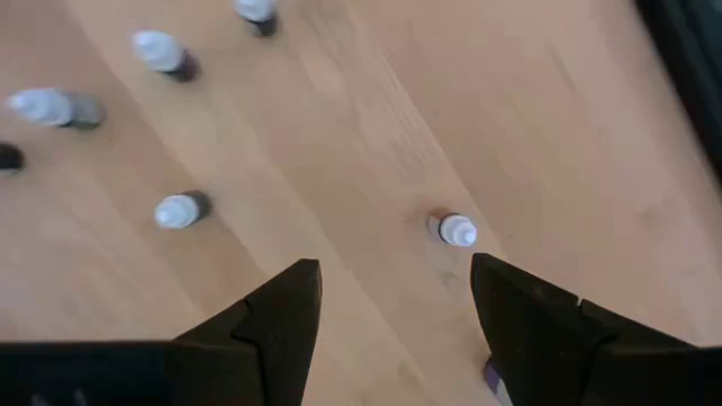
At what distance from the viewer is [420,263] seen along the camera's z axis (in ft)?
0.817

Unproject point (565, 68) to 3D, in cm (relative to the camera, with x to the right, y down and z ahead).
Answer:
(13.6, -9.2, 24.2)

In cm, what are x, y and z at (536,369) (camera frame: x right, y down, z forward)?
(3.5, 3.4, 7.4)

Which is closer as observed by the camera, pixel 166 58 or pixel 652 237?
pixel 166 58

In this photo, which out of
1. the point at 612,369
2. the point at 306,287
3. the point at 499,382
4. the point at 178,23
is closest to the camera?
the point at 612,369

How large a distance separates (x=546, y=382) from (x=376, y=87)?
19.5 centimetres

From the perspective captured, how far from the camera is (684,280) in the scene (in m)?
0.273

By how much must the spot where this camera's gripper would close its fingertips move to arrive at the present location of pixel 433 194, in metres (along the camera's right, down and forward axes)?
(0.037, -0.026, 0.134)

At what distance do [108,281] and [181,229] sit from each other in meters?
0.057

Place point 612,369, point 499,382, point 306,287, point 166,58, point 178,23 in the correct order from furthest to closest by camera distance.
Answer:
point 499,382 → point 178,23 → point 166,58 → point 306,287 → point 612,369

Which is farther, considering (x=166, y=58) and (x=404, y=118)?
(x=404, y=118)

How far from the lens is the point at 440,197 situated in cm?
24.4

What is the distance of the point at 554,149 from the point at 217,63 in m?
0.226

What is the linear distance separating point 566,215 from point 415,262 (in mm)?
113

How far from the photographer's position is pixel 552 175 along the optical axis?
0.823 ft

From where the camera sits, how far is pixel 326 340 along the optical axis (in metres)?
0.249

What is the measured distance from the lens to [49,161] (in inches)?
8.51

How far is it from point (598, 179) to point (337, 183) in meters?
0.183

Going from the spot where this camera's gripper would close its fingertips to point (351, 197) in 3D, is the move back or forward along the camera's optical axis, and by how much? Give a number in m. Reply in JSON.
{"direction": "forward", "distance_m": 0.129}

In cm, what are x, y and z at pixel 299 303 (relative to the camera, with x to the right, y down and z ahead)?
(-1.3, 2.1, 7.7)

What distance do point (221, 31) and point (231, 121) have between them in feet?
0.174

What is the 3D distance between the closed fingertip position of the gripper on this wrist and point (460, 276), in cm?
15.8

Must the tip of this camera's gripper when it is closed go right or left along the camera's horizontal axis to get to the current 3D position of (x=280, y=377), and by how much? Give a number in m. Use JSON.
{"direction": "left", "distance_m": 0.026}

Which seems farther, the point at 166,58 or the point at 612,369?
the point at 166,58

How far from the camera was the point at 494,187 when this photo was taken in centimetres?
24.8

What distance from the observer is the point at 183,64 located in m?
0.214

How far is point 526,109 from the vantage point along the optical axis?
0.243 meters
